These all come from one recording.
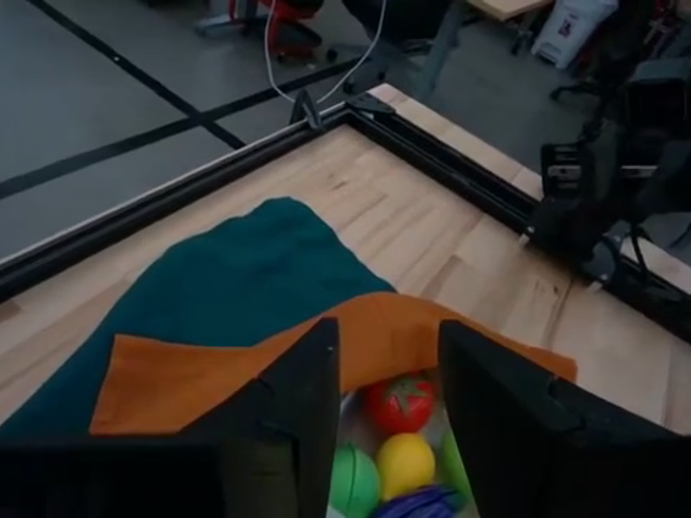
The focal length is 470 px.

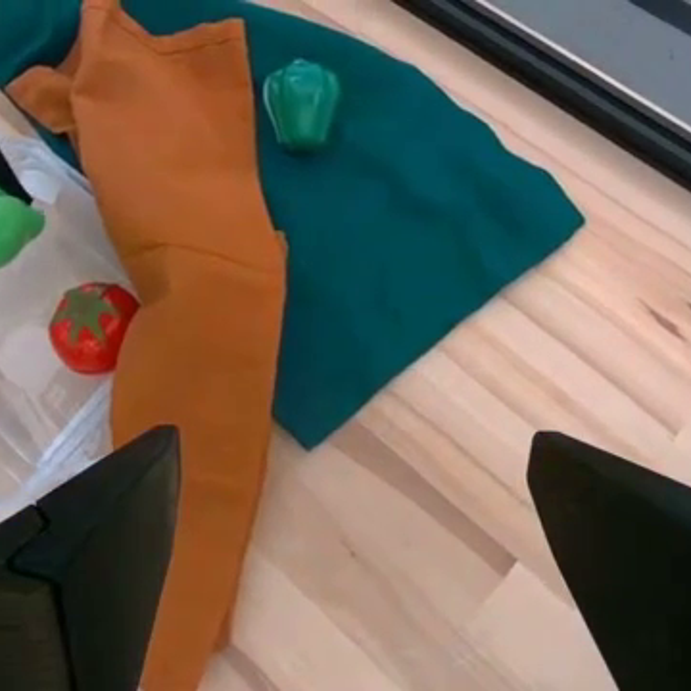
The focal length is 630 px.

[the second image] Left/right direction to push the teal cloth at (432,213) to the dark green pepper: left.
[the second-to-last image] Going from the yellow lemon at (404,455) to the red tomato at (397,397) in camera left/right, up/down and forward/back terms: 0.3 centimeters left, 3.5 centimeters up and 2.3 centimeters forward.
